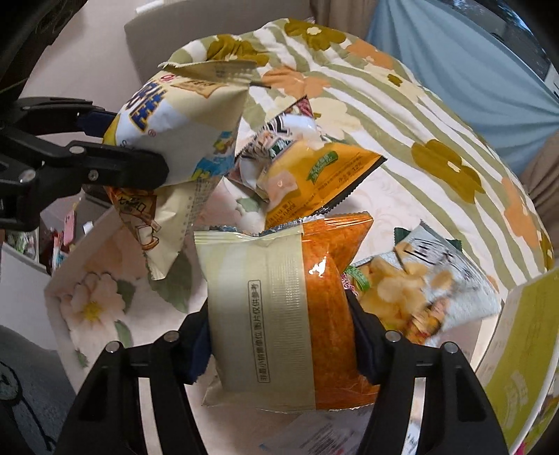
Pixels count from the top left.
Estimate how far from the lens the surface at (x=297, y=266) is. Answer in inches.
3.5 in.
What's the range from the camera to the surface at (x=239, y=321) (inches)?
3.4 in.
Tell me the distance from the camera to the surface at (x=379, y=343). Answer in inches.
2.9 in.
